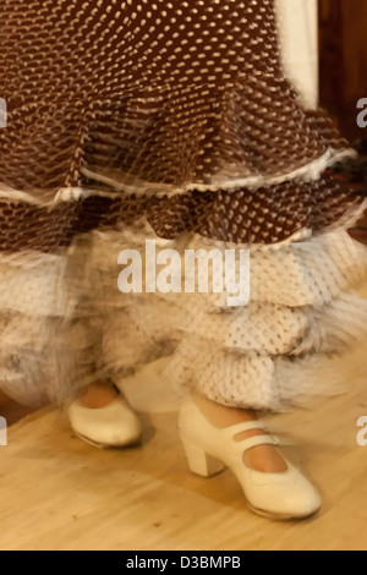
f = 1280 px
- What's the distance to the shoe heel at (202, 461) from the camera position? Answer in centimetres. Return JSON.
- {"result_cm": 169.7}
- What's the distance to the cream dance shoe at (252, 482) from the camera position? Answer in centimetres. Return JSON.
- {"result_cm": 161.4}
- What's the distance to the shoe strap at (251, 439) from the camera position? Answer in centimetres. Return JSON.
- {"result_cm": 162.9}
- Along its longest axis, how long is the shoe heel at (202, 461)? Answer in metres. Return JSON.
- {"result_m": 0.061}
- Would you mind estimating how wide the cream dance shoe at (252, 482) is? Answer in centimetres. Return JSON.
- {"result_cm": 6.7}
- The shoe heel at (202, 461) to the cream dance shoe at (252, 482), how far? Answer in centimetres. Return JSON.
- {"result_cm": 10.5}
